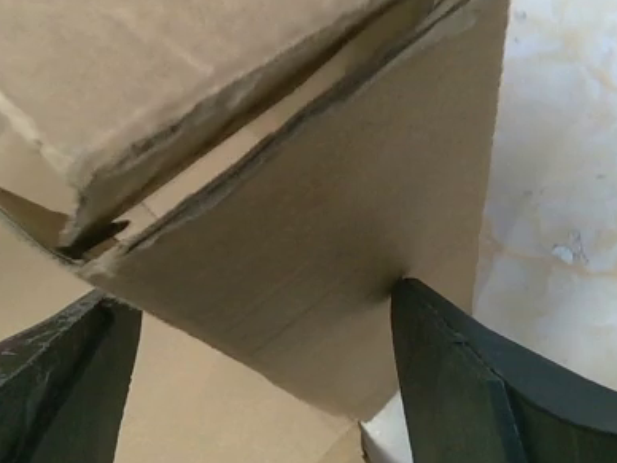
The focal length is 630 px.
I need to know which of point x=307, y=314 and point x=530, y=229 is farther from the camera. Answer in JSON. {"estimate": "point x=530, y=229"}
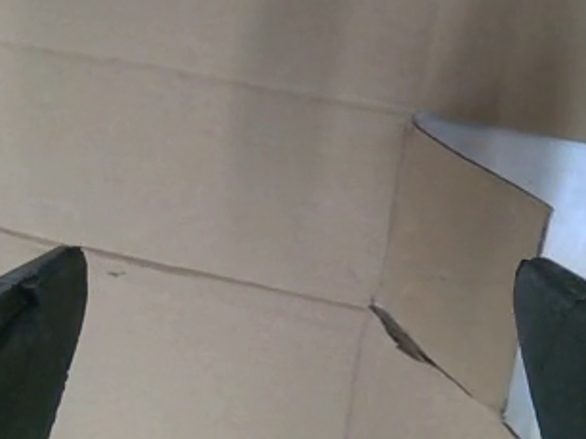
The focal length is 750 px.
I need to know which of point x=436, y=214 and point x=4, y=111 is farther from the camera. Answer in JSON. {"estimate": "point x=4, y=111"}
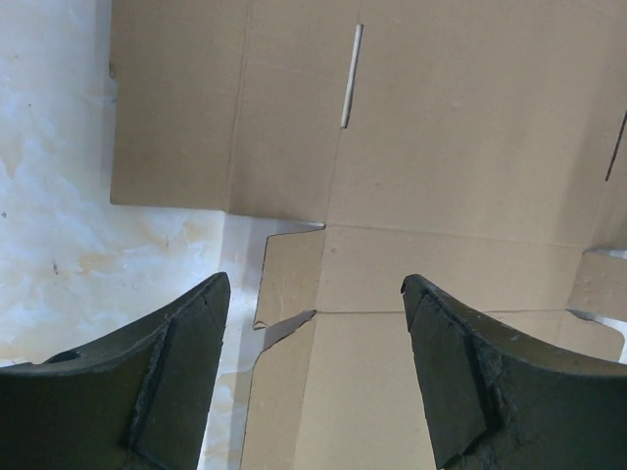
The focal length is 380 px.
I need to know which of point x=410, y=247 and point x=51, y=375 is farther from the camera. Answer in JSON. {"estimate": "point x=410, y=247"}
